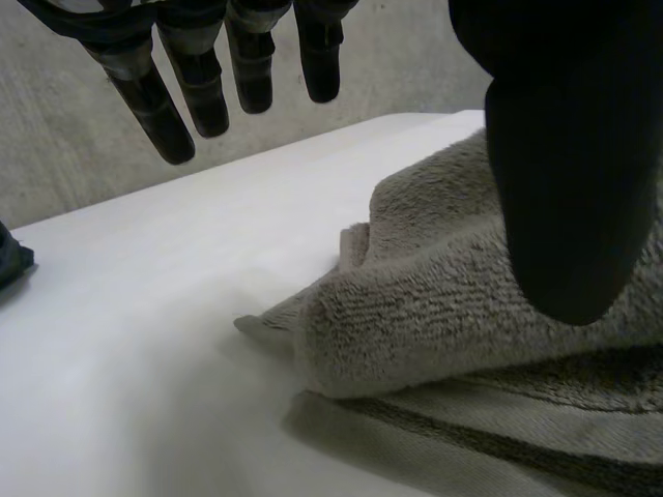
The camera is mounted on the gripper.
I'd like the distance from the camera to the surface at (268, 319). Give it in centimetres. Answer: 22.3 centimetres
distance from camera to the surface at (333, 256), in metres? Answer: 0.298 metres
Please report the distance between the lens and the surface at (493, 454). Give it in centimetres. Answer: 13.2 centimetres
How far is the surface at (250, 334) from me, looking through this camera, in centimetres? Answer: 22.6 centimetres
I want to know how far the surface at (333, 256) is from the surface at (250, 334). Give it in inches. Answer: 3.8 inches
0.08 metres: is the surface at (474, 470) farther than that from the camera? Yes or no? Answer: yes
